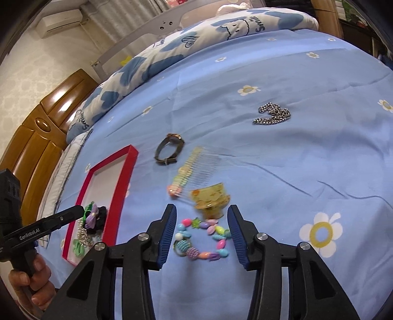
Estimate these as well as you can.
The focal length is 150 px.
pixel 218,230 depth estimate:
0.15 m
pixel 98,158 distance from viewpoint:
0.45 m
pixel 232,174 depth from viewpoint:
0.19 m
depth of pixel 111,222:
0.21 m
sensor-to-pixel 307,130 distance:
0.17 m
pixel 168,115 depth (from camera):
0.36 m
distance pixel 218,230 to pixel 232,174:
0.07 m
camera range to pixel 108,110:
0.80 m
